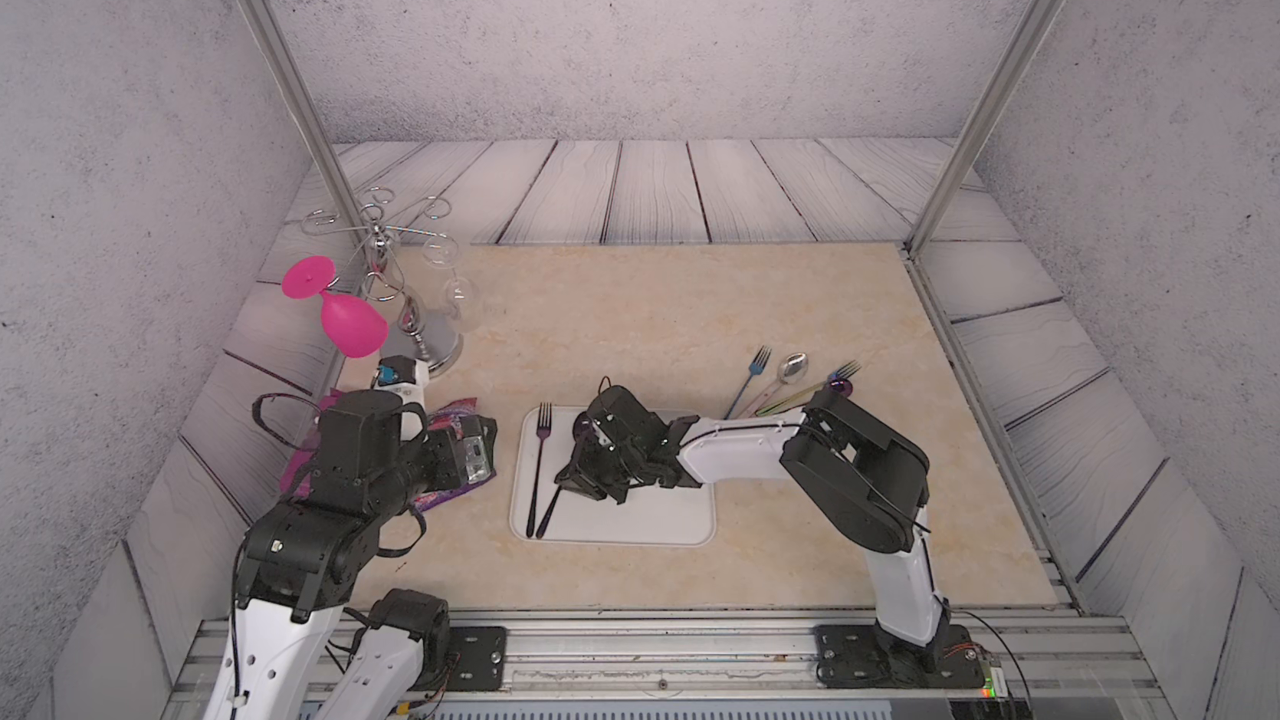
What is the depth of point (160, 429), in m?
0.697
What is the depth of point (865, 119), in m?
1.049
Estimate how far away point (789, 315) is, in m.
1.117
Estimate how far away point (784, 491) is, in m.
0.894
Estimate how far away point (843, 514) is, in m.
0.514
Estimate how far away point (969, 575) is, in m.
0.821
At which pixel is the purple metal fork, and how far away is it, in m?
(543, 412), 0.974 m
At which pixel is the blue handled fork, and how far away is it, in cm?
(757, 364), 104.7 cm
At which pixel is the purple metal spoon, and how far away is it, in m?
(545, 519), 0.865 m
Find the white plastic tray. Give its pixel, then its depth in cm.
(645, 513), 86.2 cm
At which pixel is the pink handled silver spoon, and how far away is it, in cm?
(792, 368), 101.7 cm
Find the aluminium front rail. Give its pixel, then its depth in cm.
(1058, 669), 74.0 cm
